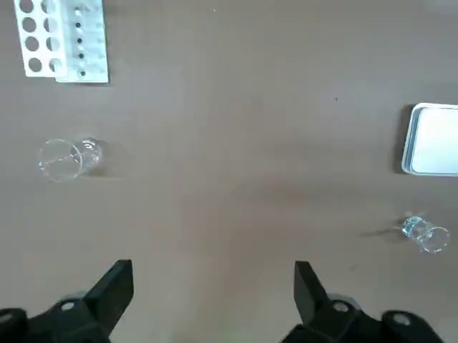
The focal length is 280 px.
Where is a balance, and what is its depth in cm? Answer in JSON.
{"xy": [433, 141], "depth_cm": 57.1}
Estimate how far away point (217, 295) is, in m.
0.669
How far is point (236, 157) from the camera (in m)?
0.600
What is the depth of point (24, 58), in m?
0.455
